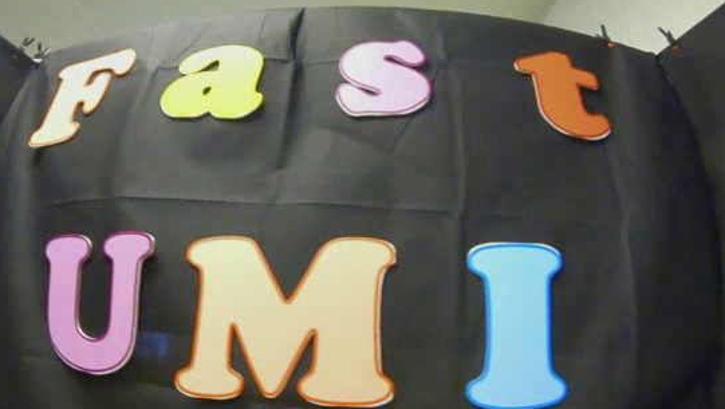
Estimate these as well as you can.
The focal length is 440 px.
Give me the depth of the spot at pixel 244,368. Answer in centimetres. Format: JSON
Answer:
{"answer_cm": 61.5}
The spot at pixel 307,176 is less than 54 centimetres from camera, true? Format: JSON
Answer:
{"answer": false}
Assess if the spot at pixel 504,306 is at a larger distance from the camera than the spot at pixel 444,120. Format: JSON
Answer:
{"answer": false}
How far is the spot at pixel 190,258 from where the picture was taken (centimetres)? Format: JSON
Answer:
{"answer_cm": 71.5}
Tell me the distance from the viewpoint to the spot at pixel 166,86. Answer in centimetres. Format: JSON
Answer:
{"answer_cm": 92.1}
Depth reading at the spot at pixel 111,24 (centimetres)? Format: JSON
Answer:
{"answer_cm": 114.9}
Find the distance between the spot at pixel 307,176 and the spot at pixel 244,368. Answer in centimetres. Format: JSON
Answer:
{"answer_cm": 38.4}
